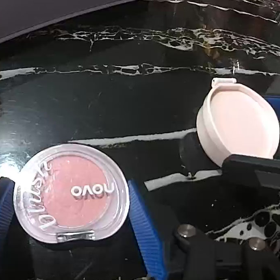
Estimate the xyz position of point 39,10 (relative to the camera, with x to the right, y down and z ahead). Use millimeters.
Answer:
(-72, -98, 160)

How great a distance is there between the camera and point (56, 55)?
16.5cm

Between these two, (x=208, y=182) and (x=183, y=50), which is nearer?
(x=208, y=182)

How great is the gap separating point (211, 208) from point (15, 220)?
0.109 metres

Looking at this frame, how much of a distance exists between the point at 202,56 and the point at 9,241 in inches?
7.68

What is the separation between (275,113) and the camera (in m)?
0.154

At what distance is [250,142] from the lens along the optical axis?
146 mm

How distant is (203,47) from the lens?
208 millimetres

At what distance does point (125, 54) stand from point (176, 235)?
0.456 ft

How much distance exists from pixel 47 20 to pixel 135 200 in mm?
154

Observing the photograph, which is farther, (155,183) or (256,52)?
(256,52)

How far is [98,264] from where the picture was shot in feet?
0.370

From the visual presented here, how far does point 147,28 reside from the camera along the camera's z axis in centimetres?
20.3

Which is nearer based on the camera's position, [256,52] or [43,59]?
[43,59]

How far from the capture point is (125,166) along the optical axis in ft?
0.461

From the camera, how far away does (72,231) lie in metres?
0.111

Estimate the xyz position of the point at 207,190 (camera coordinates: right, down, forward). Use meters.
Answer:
(0.042, 0.030, 0.146)
